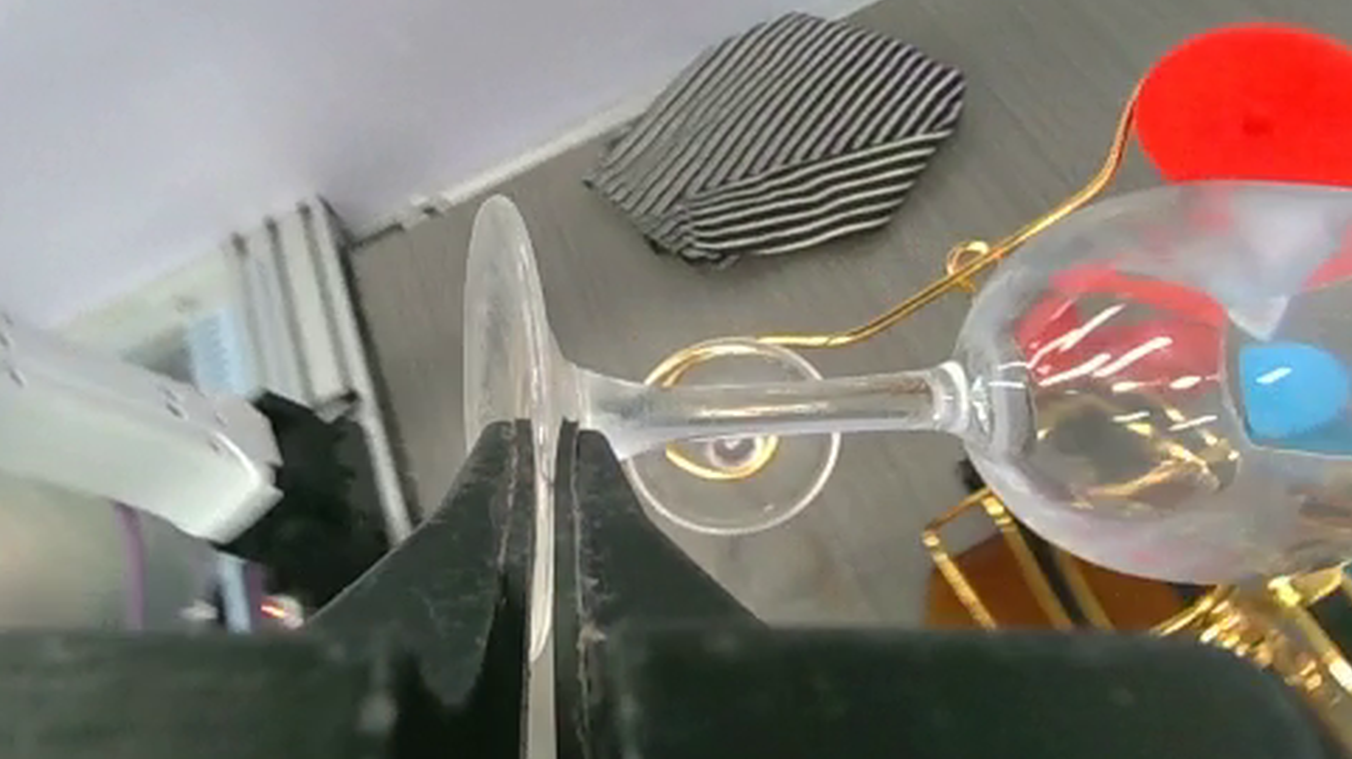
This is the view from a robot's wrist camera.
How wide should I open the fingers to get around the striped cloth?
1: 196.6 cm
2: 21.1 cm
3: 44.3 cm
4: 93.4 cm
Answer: 2
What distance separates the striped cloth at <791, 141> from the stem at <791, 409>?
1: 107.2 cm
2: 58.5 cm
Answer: 2
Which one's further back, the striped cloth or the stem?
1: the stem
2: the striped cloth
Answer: 2
